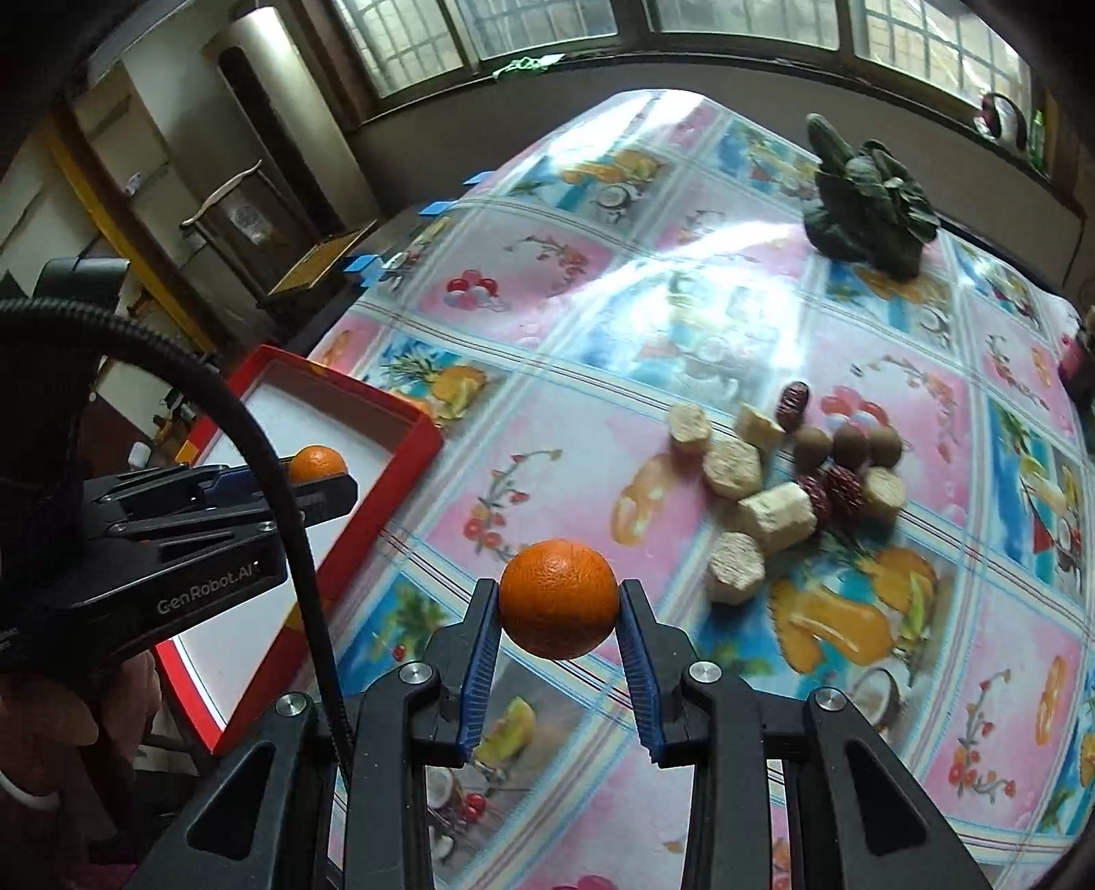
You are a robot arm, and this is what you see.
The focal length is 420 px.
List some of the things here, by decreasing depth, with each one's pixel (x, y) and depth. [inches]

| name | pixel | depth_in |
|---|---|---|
| wooden chair | [275, 250] | 48.8 |
| red and white box | [225, 670] | 8.3 |
| beige cylindrical chunk | [690, 426] | 8.1 |
| beige cylindrical chunk | [753, 427] | 7.4 |
| beige cylindrical chunk | [731, 466] | 7.4 |
| brown round nut | [812, 446] | 7.1 |
| brown round nut | [850, 450] | 6.8 |
| brown round nut | [843, 487] | 6.6 |
| brown round nut | [885, 444] | 6.6 |
| brown round nut | [821, 506] | 6.6 |
| beige cylindrical chunk | [736, 571] | 6.5 |
| beige cylindrical chunk | [779, 517] | 6.4 |
| beige cylindrical chunk | [884, 493] | 6.3 |

